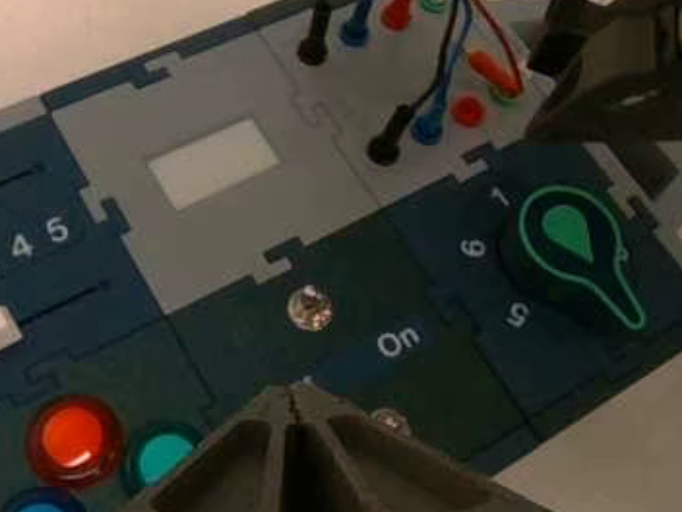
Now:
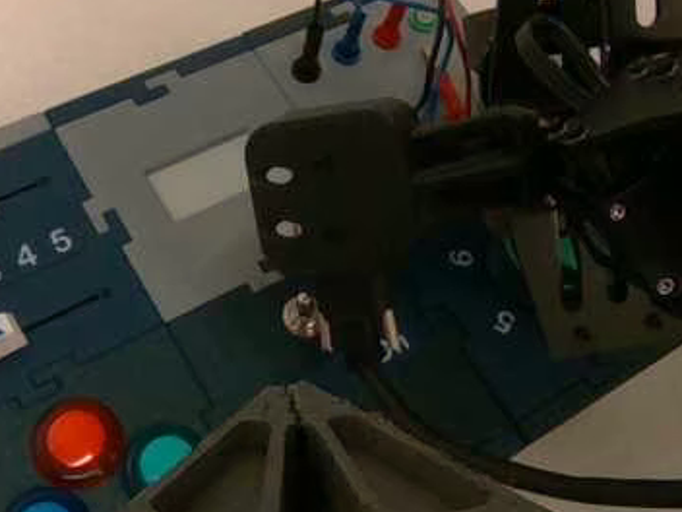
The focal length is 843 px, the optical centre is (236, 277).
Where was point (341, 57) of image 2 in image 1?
[349, 38]
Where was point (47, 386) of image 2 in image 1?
[42, 383]
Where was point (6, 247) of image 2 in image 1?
[0, 237]
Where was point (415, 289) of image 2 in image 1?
[426, 280]
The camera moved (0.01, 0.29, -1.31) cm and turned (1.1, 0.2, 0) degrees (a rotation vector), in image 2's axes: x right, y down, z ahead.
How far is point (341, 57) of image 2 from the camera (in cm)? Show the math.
Match in image 1: (349, 38)
Lens distortion: small
With the camera's turn undone = (349, 38) rotated by (-1.1, -0.2, 0) degrees = (345, 55)
Parallax in x = 345 - 341 = 4 px, too small to triangulate
Estimated depth ≈ 38.6 cm
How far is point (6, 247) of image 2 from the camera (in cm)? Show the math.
Match in image 1: (0, 237)
Lens distortion: small
With the camera's turn undone = (0, 237) rotated by (-1.1, -0.2, 0) degrees = (-3, 253)
Parallax in x = -3 - 6 = -9 px, too small to triangulate
Estimated depth ≈ 33.0 cm
